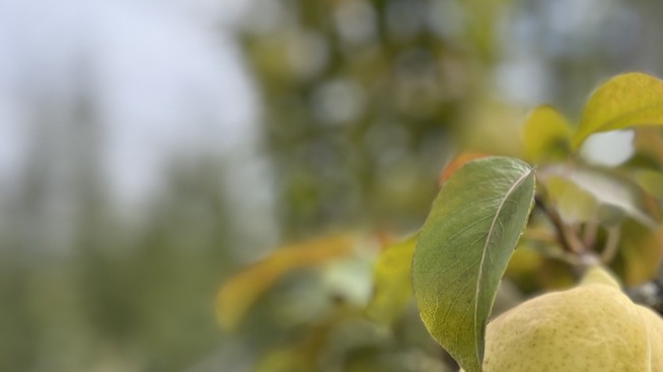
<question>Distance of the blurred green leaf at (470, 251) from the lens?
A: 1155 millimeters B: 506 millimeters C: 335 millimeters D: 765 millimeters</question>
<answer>C</answer>
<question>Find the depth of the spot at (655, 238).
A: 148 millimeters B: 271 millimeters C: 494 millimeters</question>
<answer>C</answer>
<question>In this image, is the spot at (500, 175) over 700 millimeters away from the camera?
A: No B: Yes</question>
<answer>A</answer>
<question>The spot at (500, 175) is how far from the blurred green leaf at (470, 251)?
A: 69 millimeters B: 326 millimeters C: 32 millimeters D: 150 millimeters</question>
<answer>C</answer>
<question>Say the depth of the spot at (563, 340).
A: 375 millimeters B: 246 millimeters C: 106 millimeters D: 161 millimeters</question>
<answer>A</answer>
